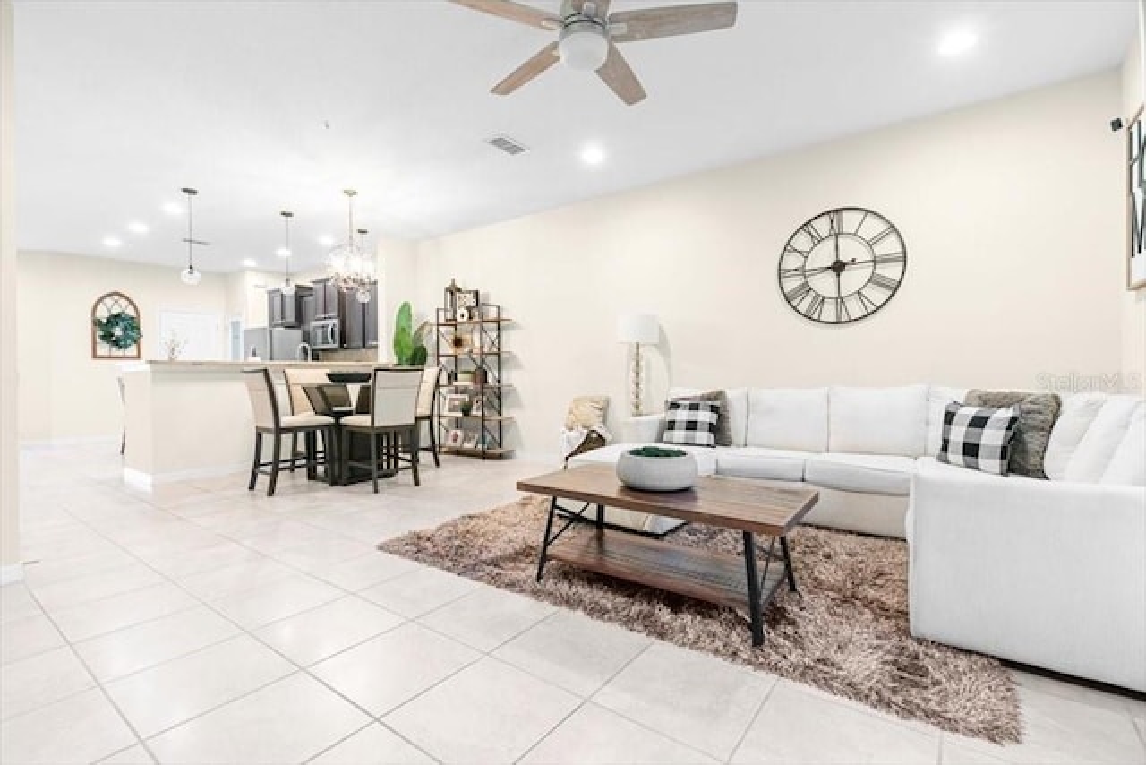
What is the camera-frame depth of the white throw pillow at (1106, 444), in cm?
204.9
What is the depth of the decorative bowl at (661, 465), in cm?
230.5
